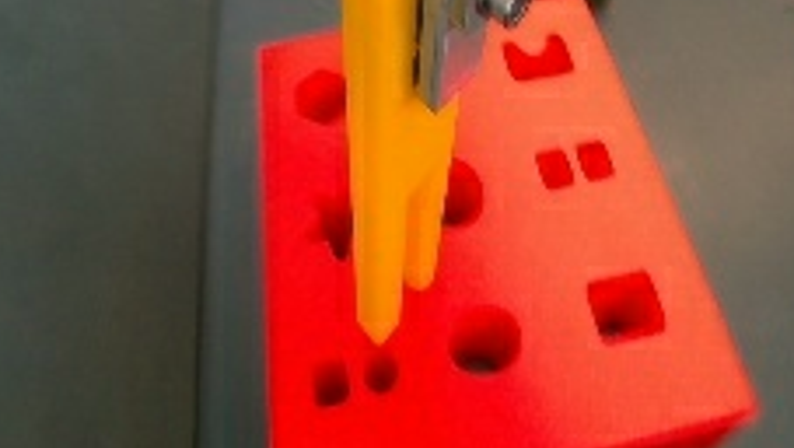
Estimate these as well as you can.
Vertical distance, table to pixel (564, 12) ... 2.0 inches
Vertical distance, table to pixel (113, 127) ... 2.2 inches
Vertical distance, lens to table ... 12.3 inches
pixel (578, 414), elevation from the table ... 1.9 inches
